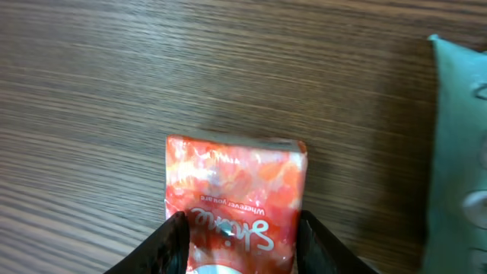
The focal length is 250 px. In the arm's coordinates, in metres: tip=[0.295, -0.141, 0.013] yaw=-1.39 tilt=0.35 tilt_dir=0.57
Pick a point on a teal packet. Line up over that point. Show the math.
Teal packet: pixel (455, 255)
Spot straight below the gripper: (241, 224)
Gap right in the image ≈ 0.075 m
Gap up in the image ≈ -0.003 m
Image right, in the arm's axes = (cos(yaw), sin(yaw)) = (cos(-1.39), sin(-1.39)) = (0.180, -0.984)
Image up, in the arm's axes = (-sin(yaw), cos(yaw)) = (0.984, 0.180)
Move = gap right * image right + gap up * image up = 0.075 * (0.180, -0.984) + (-0.003) * (0.984, 0.180) = (0.011, -0.074) m
Goal = tip + move = (0.295, -0.141) + (0.011, -0.074) = (0.306, -0.215) m
Distance to move = sqrt(0.011^2 + (-0.074)^2) = 0.075 m
Lined up to begin with (within 0.02 m)? 0.075 >= 0.02, so no
